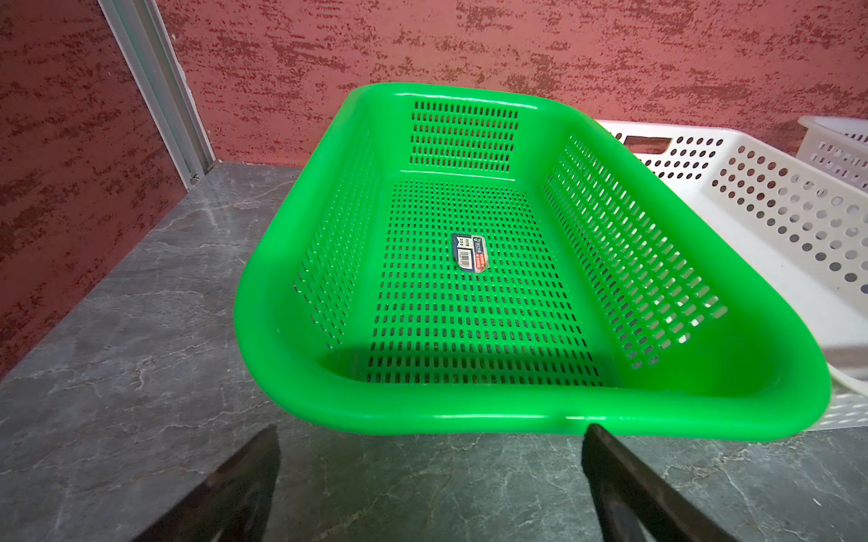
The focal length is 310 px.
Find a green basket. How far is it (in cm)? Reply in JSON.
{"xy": [619, 324], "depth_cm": 22.9}
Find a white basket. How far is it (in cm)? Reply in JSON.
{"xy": [746, 209], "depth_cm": 39.0}
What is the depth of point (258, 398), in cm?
19.4
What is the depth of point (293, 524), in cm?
15.4
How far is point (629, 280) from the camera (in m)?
0.228
